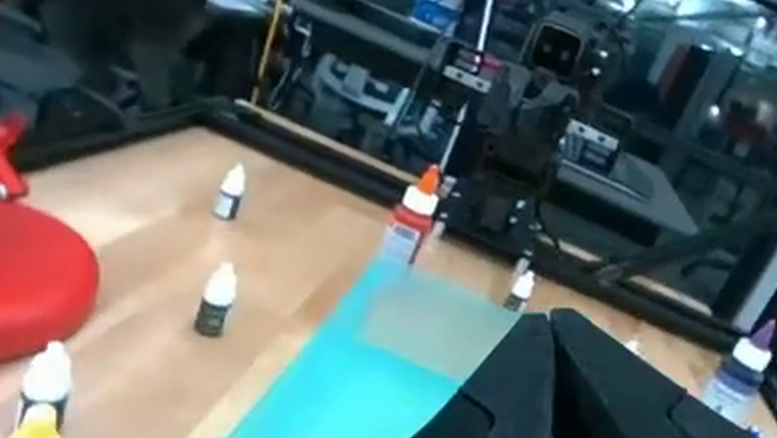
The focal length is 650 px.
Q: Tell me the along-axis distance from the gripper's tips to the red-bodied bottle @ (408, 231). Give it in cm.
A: The red-bodied bottle @ (408, 231) is 41.5cm ahead.
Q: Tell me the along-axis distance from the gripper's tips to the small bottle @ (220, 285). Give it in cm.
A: The small bottle @ (220, 285) is 27.2cm ahead.
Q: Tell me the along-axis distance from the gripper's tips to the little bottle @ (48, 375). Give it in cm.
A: The little bottle @ (48, 375) is 14.7cm ahead.
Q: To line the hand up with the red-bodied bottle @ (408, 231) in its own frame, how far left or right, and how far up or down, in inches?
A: It's 2.5in left and 5.1in down in the gripper's frame.
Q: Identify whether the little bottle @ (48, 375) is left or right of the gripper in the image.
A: Hmm, left.
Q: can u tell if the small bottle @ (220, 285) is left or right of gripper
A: Easy: left.
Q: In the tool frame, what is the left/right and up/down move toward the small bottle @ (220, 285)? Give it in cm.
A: In the tool frame, pointing the fingers straight at the small bottle @ (220, 285) calls for a shift of 16.7cm left and 11.5cm down.
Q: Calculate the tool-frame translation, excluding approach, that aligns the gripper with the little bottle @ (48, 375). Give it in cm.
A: The alignment correction needed for the little bottle @ (48, 375) in the end effector's frame is 19.7cm left and 10.1cm down.
